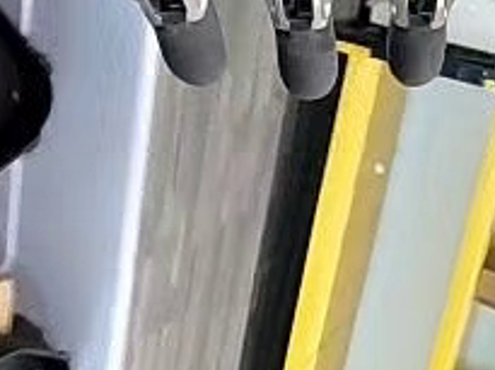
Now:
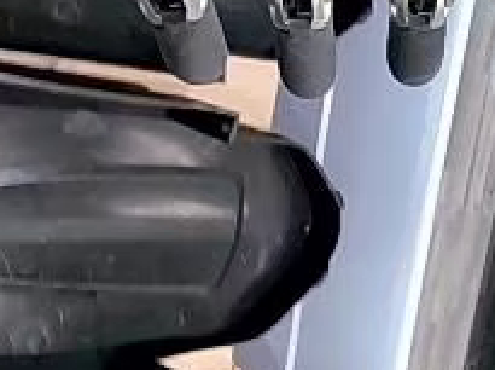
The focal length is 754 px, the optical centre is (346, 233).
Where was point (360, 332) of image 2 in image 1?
[81, 200]
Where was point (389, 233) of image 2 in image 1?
[104, 97]
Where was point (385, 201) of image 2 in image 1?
[100, 67]
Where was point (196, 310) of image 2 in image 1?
out of view
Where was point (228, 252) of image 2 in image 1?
out of view
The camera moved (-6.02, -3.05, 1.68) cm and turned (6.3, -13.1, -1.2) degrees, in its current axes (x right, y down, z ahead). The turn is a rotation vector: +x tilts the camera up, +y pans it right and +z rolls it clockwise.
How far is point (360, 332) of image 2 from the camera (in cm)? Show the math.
Same point in image 1: (81, 200)
Lens distortion: small
Corrected for the turn = (81, 200) rotated by (-6.3, 13.1, 1.2) degrees = (263, 279)
Disparity in x = 263 - 360 = -97 px
Pixels from centre = 263 - 346 = -83 px
Depth = (focal length · move right - pixels from centre · move ahead) / disparity = (754 · (-6.02) - (-83) · 1.68) / (-97) = (-4539.08 - (-139.44)) / (-97) = -4399.64 / (-97) = 45.4 cm
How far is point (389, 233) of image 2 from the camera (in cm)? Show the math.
Same point in image 1: (104, 97)
Lens distortion: small
Corrected for the turn = (104, 97) rotated by (-6.3, 13.1, 1.2) degrees = (288, 183)
Disparity in x = 288 - 389 = -101 px
Pixels from centre = 288 - 346 = -58 px
Depth = (focal length · move right - pixels from centre · move ahead) / disparity = (754 · (-6.02) - (-58) · 1.68) / (-101) = (-4539.08 - (-97.44)) / (-101) = -4441.64 / (-101) = 44.0 cm
